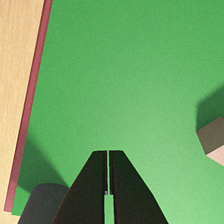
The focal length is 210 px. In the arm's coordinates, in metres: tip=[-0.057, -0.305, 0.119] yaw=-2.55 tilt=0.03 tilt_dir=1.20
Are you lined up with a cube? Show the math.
Cube: pixel (222, 141)
Spot straight below the gripper: (109, 68)
Gap right in the image ≈ 0.112 m
Gap up in the image ≈ -0.065 m
Image right, in the arm's axes = (cos(yaw), sin(yaw)) = (cos(-2.55), sin(-2.55)) = (-0.830, -0.558)
Image up, in the arm's axes = (-sin(yaw), cos(yaw)) = (0.558, -0.830)
Move = gap right · image right + gap up · image up = 0.112 · (-0.830, -0.558) + (-0.065) · (0.558, -0.830) = (-0.129, -0.009) m
Target = tip + move = (-0.057, -0.305) + (-0.129, -0.009) = (-0.186, -0.314) m
Distance to move = √((-0.129)² + (-0.009)²) = 0.129 m
Lined up (within 0.02 m)? 0.129 ≥ 0.02, so no
